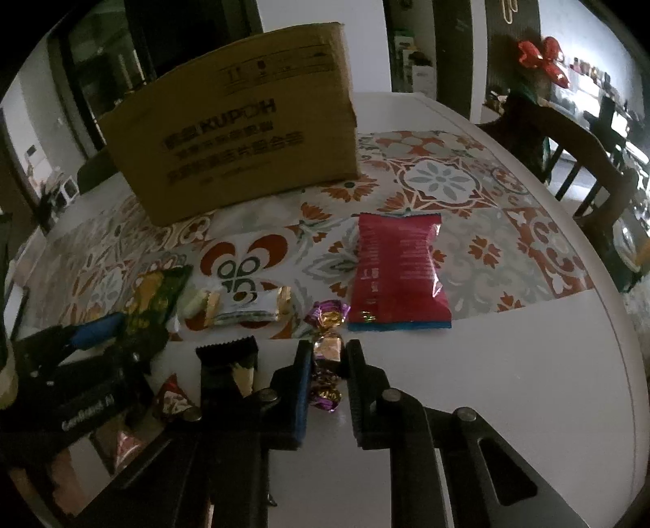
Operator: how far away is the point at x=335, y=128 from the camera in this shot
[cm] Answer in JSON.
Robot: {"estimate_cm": 17.7}
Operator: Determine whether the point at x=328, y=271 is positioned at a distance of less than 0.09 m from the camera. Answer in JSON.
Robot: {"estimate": false}
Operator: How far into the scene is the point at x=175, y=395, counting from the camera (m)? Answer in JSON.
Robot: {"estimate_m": 0.103}
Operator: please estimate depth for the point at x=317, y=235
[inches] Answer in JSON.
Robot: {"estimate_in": 7.2}
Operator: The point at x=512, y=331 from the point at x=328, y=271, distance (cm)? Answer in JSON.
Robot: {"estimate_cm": 12.3}
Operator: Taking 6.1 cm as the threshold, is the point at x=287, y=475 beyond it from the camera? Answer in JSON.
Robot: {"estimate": true}
